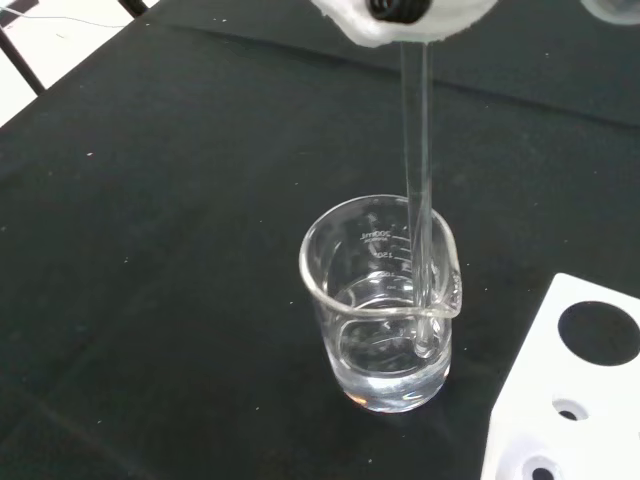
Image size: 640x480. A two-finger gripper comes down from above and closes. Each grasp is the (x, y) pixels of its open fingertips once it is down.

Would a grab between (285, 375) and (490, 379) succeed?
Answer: No

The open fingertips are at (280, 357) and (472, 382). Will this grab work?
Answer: No

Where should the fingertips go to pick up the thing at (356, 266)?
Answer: [[287, 299], [477, 276]]

